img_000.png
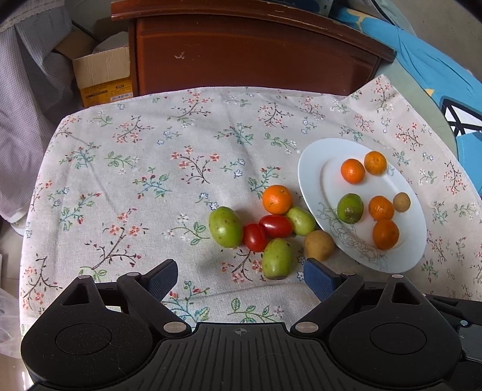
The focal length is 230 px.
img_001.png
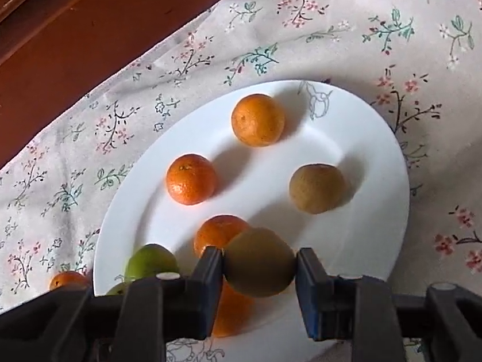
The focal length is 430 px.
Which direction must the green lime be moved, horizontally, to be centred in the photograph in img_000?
left
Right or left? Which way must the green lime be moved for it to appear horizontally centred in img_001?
right
